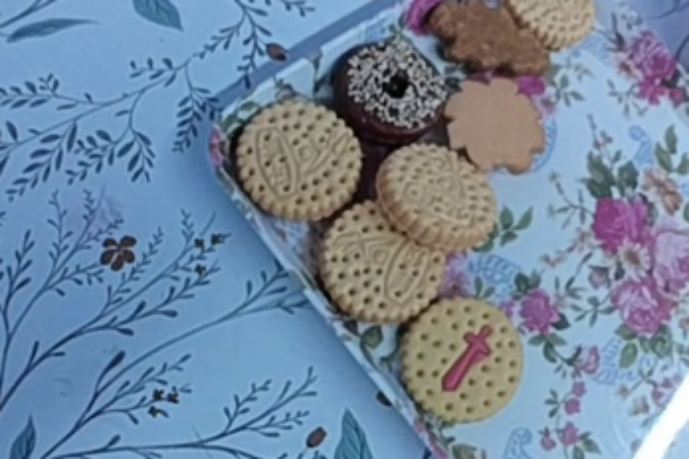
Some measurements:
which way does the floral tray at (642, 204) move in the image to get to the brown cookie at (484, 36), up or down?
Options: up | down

up

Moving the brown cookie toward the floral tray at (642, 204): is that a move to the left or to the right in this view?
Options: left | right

right

